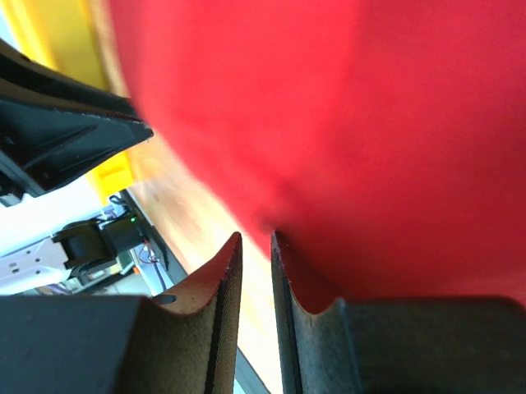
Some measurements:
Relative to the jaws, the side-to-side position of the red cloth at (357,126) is 4 cm right.
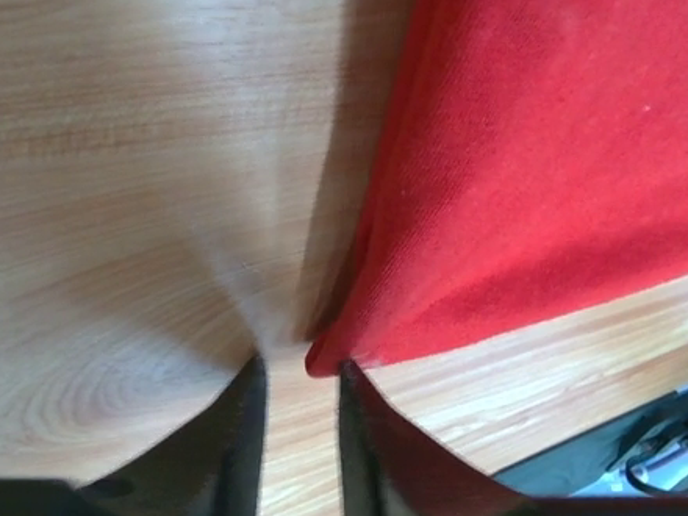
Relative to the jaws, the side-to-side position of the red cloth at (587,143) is 7 cm right.
